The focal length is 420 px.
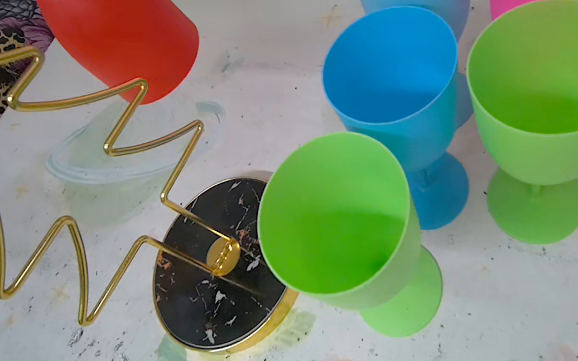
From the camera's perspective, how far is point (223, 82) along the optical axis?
1.794 feet

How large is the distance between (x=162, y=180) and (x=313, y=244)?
30.3cm

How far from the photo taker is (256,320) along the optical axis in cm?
36.9

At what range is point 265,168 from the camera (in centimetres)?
45.9

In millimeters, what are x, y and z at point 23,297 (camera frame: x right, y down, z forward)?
(-293, 121, 533)

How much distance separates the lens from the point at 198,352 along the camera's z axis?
0.382 meters

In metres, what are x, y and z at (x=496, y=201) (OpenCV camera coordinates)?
(0.179, 0.018, 0.335)

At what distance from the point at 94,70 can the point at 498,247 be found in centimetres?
32.9

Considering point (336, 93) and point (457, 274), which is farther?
point (457, 274)

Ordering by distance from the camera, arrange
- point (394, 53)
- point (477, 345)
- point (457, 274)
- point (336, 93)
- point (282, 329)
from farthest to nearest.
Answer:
point (282, 329) > point (457, 274) > point (477, 345) > point (394, 53) > point (336, 93)

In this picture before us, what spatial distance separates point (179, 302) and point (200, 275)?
0.028 m

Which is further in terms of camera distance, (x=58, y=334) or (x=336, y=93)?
(x=58, y=334)

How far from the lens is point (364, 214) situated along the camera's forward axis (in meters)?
0.279

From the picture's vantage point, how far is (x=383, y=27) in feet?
0.865

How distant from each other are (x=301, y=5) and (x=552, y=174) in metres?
0.418

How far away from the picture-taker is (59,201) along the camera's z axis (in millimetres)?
578

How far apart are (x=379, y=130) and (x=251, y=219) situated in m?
0.214

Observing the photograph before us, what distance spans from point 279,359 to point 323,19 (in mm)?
368

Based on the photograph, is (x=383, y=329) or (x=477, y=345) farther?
(x=383, y=329)

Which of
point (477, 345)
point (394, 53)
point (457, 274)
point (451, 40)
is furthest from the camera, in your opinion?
point (457, 274)

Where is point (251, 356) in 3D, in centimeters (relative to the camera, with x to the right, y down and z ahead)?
(-2.8, 14.1, 38.0)

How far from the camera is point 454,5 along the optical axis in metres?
0.263

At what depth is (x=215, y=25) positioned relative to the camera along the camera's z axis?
0.605 m
